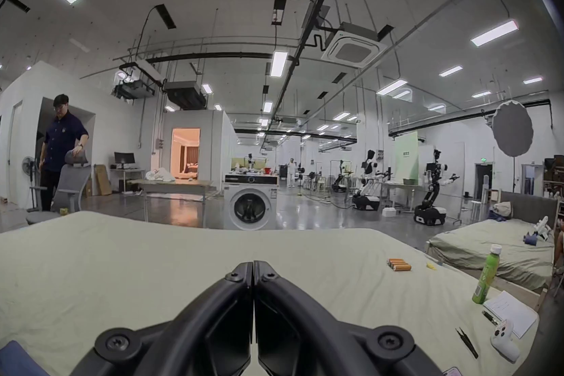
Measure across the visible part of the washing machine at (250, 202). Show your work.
True span ≈ 56.6 cm
Opposite edges: (224, 202), (276, 202)
Span in the image = 276 − 224 = 52 px
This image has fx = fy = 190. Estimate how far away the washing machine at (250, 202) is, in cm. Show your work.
Distance from the camera = focal length × true span / span in the image = 190 × 56.6 / 52 = 206.8 cm
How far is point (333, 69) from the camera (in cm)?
660.1
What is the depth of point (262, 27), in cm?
456.7
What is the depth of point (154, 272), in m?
0.51
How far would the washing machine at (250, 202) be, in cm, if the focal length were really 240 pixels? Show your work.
Distance from the camera = focal length × true span / span in the image = 240 × 56.6 / 52 = 261.2 cm
